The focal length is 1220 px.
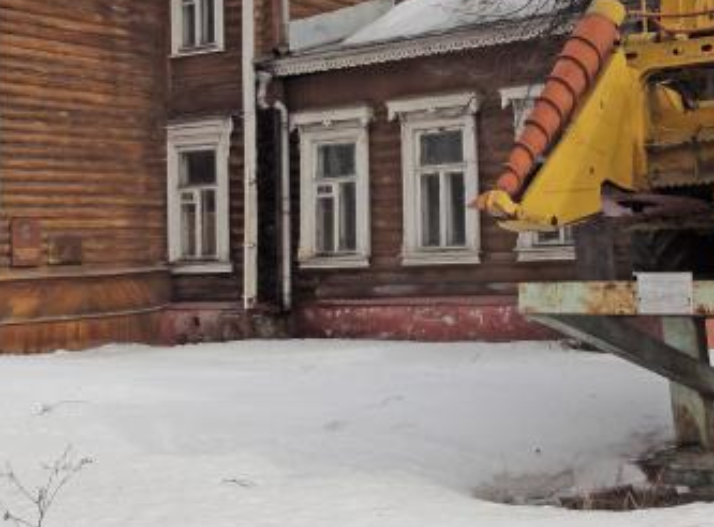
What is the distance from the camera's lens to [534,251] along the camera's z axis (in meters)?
15.2

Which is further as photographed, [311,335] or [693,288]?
[311,335]

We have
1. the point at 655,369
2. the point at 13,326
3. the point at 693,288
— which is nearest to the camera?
the point at 693,288

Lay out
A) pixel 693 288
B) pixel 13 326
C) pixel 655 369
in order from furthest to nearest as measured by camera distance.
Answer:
pixel 13 326, pixel 655 369, pixel 693 288

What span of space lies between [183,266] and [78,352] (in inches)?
91.2

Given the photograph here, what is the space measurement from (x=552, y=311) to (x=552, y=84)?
50.7 inches

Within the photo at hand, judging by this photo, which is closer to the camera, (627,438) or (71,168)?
(627,438)

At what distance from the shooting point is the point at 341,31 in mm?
18246

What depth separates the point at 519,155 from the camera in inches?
256

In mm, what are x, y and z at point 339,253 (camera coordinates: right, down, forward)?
(-235, -140, 16868)

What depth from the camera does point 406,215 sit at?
16234 millimetres

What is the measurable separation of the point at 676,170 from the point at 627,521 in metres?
2.17

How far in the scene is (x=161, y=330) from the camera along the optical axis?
1785cm

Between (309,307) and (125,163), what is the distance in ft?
11.2

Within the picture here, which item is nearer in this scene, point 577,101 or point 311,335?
point 577,101

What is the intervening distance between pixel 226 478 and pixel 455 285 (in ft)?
28.9

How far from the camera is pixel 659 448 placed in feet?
29.0

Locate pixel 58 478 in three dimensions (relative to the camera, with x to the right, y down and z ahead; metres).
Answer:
(-1.77, 1.27, 7.45)

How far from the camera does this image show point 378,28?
17043mm

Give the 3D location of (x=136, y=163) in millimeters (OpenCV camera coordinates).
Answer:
(-3218, -1459, 17773)

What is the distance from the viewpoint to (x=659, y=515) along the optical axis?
581 cm

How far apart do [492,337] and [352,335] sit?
2163mm

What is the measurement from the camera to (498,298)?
15438 mm
